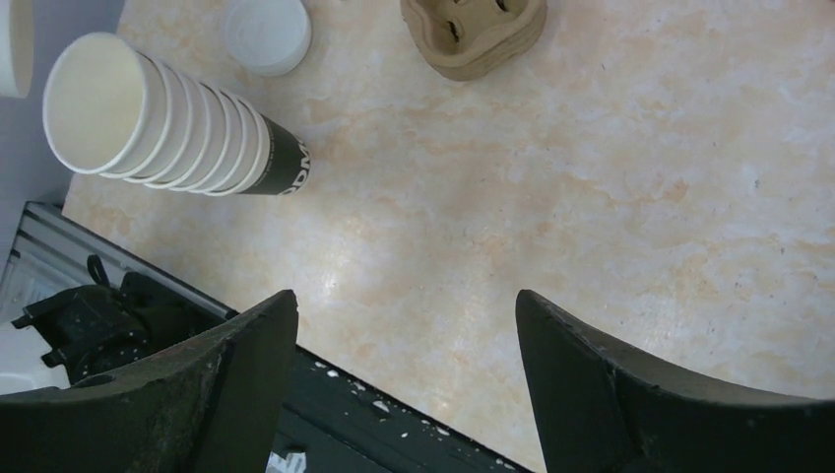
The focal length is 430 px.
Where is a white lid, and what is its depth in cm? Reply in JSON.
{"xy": [268, 24], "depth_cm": 44.9}
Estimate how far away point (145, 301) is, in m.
0.51
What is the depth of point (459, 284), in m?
0.41
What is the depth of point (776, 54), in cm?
33.8
